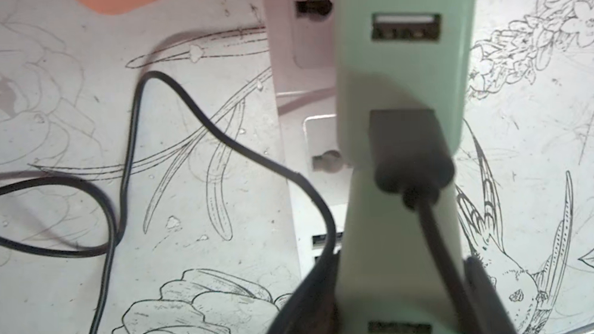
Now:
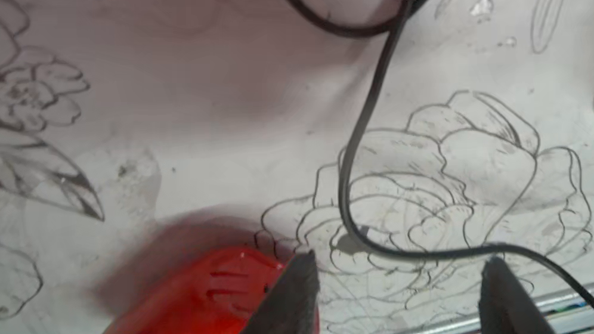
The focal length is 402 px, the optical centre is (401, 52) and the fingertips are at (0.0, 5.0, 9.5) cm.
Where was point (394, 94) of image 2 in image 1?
[142, 278]
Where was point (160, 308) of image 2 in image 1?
out of view
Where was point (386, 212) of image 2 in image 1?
out of view
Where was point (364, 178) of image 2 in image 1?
[147, 333]
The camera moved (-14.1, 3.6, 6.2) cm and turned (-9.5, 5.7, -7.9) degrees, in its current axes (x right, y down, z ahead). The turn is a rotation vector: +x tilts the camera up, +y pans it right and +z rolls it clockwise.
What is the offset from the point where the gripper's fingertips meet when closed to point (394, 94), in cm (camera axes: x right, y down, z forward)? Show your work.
Match in image 1: (142, 278)
Lens distortion: small
Corrected for the turn = (142, 278) rotated by (9.5, -5.7, 7.9) degrees = (78, 171)
Shift in x = 78 − 394 = -316 px
Pixels from centre = 78 − 401 = -323 px
Depth = (focal length × move right − pixels from centre × move ahead) / shift = (402 × (-14.1) − (-323) × 6.2) / (-316) = (-5668.2 − (-2002.6)) / (-316) = -3665.6 / (-316) = 11.6 cm
Right of the camera = (x − centre x) × depth / focal length = (394 − 401) × 11.6 / 402 = -0.2 cm
Down from the camera = (y − centre y) × depth / focal length = (94 − 52) × 11.6 / 402 = 1.2 cm
Offset = (right, down, depth) − fingertips = (-0.2, 1.2, 11.6) − (0.0, 5.0, 9.5) = (-0.2, -3.8, 2.1) cm
Would the fingertips close on that exact spot? no
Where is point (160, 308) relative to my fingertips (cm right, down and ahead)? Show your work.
Match in image 1: out of view, so can't triangulate
Estimated depth ≈ 12.0 cm
Right of the camera ≈ -7.2 cm
Down from the camera ≈ 7.2 cm
Offset = (right, down, depth) − fingertips = (-7.2, 7.2, 12.0) − (0.0, 5.0, 9.5) = (-7.2, 2.2, 2.5) cm
Would the fingertips close on that exact spot? no
